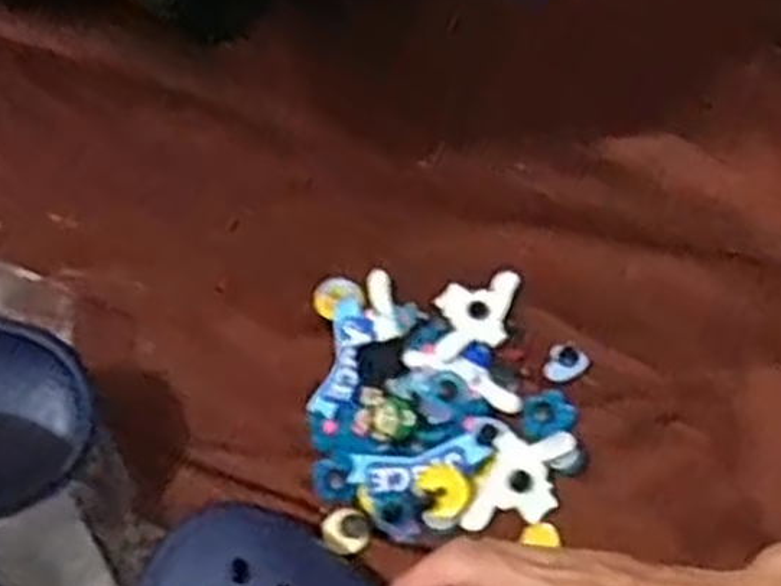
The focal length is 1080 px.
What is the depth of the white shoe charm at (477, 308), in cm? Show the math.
Edge pixels: (433, 301), (514, 301)
Actual span ≈ 4.0 cm
Apparent span = 514 - 433 = 81 px
Distance = focal length × actual span / apparent span = 1080 × 4.0 / 81 = 53.3 cm
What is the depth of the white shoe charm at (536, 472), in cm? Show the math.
Edge pixels: (459, 526), (575, 438)
Actual span ≈ 6.7 cm
Apparent span = √((575 - 459)² + (526 - 438)²) = 146 px
Distance = focal length × actual span / apparent span = 1080 × 6.7 / 146 = 49.6 cm
